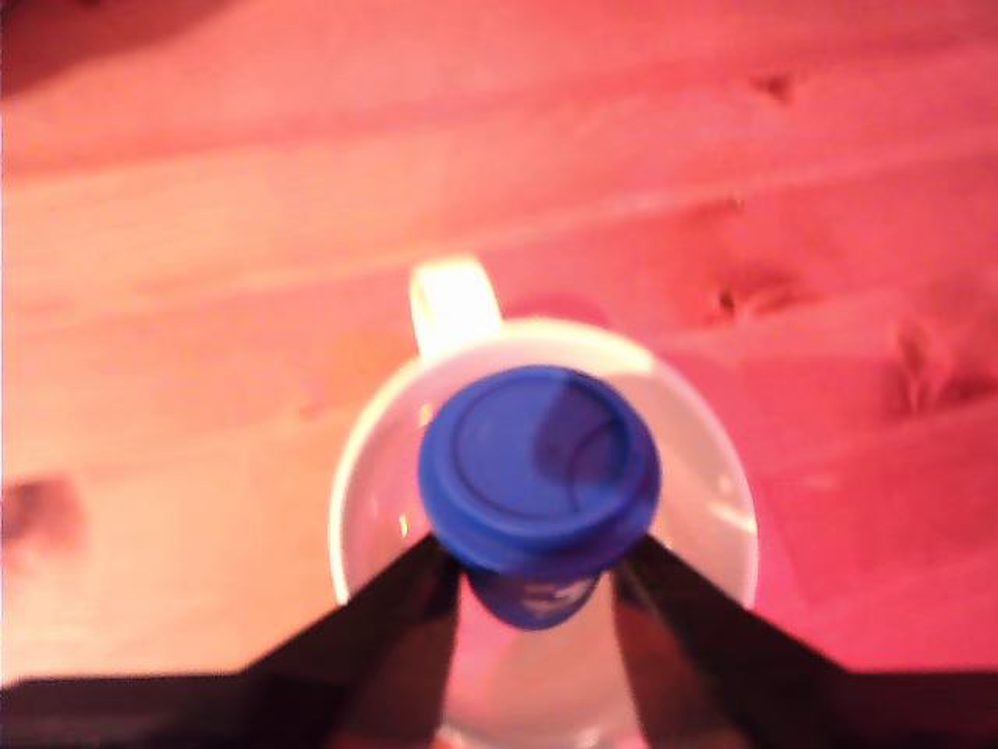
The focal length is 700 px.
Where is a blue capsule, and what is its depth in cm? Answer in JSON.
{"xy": [538, 468], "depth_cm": 9.6}
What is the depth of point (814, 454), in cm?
23.4
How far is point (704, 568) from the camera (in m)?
0.136
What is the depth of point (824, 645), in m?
0.216
